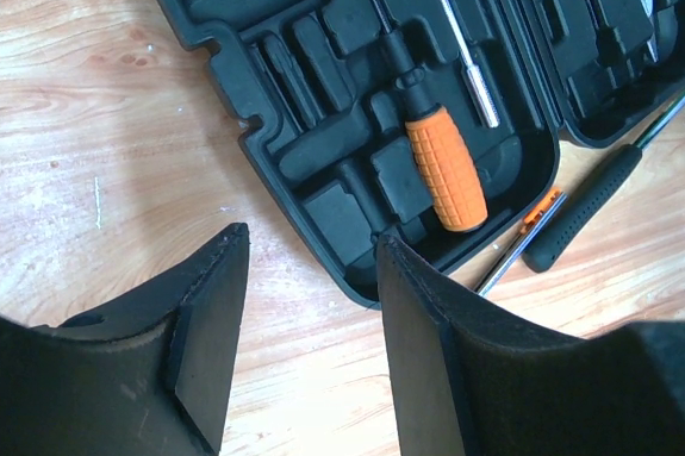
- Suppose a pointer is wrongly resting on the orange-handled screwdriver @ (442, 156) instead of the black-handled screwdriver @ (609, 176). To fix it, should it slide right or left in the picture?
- Right.
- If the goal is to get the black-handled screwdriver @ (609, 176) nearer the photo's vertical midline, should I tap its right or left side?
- Right.
